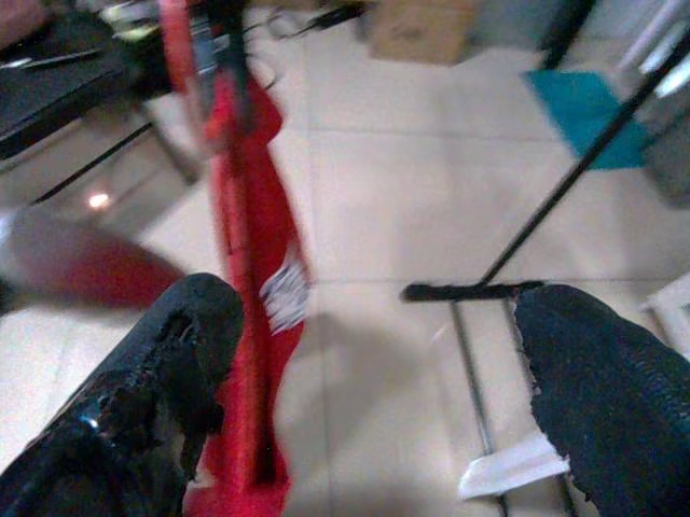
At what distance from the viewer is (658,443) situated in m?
0.07

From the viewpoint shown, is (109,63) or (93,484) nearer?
(93,484)

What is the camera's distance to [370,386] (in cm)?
90.6

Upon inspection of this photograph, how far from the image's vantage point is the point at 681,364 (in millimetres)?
64

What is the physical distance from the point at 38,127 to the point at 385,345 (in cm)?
79.2

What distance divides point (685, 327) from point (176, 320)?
129.9 cm

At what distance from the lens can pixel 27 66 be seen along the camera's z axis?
828 mm

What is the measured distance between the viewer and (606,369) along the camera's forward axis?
0.07 meters

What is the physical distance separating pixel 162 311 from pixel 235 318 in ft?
0.08

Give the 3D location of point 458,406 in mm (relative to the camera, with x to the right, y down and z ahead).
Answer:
(239, 312, 897)

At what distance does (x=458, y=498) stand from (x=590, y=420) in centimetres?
88.4

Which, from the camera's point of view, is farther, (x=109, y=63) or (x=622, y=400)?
(x=109, y=63)

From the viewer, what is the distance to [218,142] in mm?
262

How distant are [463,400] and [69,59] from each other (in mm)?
1043

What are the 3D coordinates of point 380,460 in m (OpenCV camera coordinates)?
(0.072, 0.401, 0.848)

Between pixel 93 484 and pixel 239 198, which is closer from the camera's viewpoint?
pixel 93 484

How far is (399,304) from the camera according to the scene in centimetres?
100.4

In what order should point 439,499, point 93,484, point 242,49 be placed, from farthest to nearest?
point 439,499
point 242,49
point 93,484

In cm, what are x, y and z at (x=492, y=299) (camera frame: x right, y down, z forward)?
(35.2, 10.5, 102.6)

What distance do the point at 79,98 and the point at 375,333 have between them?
0.76m

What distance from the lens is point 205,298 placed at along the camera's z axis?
8.5cm

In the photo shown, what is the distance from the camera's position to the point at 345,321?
97.4 centimetres

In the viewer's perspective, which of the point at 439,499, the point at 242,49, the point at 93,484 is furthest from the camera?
the point at 439,499
